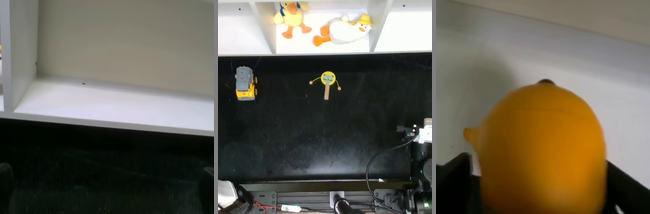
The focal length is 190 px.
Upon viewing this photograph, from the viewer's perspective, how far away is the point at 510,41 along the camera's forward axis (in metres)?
0.228

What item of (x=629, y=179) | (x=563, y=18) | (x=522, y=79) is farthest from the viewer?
(x=563, y=18)

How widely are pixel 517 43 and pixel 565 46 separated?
0.188ft

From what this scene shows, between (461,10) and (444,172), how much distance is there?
22.7 centimetres

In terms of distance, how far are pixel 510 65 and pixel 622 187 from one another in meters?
0.172

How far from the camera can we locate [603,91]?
0.221 meters

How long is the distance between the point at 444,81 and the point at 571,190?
18.5 centimetres

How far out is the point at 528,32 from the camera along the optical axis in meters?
0.235

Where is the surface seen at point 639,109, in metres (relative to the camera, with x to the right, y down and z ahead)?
(0.101, 0.003, 0.218)

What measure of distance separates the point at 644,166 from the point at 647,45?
0.145m

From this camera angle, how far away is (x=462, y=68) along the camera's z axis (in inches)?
8.22

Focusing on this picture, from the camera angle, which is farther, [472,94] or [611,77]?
[611,77]

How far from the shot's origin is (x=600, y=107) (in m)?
0.214

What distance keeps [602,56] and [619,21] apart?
1.62 inches

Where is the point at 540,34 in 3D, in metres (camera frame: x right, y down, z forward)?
(-0.003, -0.089, 0.237)

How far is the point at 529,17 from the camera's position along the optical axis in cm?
24.3

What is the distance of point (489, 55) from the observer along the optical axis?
0.717 feet

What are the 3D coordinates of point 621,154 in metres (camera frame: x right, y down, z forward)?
(0.076, 0.047, 0.199)

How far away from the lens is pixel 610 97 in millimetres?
219

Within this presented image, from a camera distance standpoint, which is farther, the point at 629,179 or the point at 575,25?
the point at 575,25

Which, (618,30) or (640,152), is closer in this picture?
(640,152)

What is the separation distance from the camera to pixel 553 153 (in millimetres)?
72

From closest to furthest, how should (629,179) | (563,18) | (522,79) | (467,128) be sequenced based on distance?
1. (629,179)
2. (467,128)
3. (522,79)
4. (563,18)
